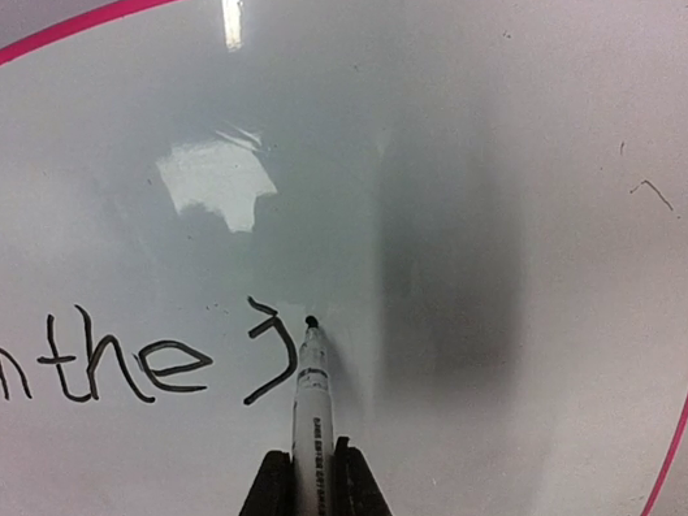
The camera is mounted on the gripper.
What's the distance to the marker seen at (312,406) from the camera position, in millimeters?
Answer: 106 millimeters from the camera.
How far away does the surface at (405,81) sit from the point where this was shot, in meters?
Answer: It's about 0.125 meters away.
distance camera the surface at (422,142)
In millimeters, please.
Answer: Estimated at 131 millimeters.
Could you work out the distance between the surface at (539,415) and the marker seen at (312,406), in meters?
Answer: Straight line: 0.108 meters.
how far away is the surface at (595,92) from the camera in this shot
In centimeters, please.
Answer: Somewhere near 12.6 centimeters.
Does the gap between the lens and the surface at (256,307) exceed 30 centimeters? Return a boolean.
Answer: False
